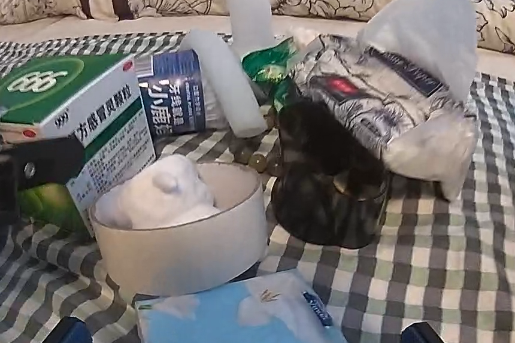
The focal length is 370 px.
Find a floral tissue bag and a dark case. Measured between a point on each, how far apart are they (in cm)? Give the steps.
Floral tissue bag: pixel (397, 83), depth ≈ 20.6 cm
Dark case: pixel (326, 191), depth ≈ 17.1 cm
Offset in the image plane ≈ 9.0 cm
Depth offset = 20.6 − 17.1 = 3.5 cm
Distance = √(offset in the image plane² + depth offset²) = √(9.0² + 3.5²) = 9.7 cm
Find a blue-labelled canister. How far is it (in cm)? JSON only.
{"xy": [176, 95], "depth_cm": 22.9}
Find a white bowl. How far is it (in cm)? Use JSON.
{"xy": [188, 251], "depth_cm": 13.8}
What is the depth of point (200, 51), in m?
0.228
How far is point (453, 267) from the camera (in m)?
0.167
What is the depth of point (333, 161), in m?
0.170
